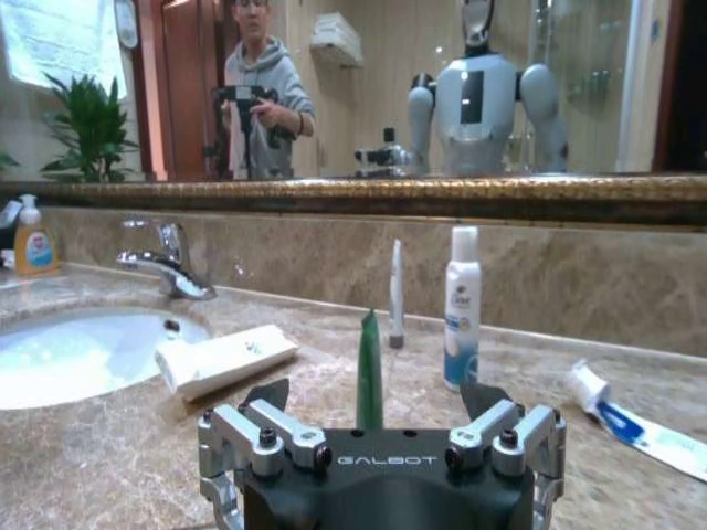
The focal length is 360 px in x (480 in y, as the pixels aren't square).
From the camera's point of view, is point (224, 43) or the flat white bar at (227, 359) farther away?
point (224, 43)
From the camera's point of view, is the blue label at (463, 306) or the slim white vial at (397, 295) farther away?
the slim white vial
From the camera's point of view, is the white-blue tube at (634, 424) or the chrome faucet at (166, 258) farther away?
the chrome faucet
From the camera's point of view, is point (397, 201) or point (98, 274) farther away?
point (98, 274)
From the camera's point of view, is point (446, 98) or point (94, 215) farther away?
point (446, 98)
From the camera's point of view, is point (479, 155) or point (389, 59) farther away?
point (389, 59)
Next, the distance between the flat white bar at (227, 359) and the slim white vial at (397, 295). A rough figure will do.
approximately 9 in
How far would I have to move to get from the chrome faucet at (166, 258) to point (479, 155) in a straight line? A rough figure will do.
approximately 41 in
